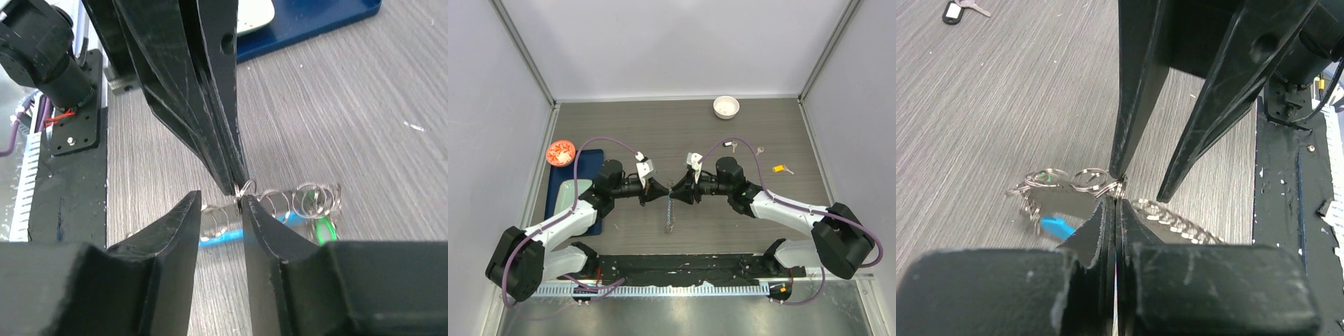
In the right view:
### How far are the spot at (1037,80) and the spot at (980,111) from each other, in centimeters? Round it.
8 centimeters

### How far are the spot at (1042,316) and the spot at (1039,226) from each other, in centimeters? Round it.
25 centimeters

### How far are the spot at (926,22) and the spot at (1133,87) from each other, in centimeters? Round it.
38 centimeters

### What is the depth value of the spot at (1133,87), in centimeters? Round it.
12 centimeters

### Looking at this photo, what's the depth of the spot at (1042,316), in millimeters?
29 millimeters

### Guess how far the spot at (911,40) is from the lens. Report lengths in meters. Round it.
0.34 meters

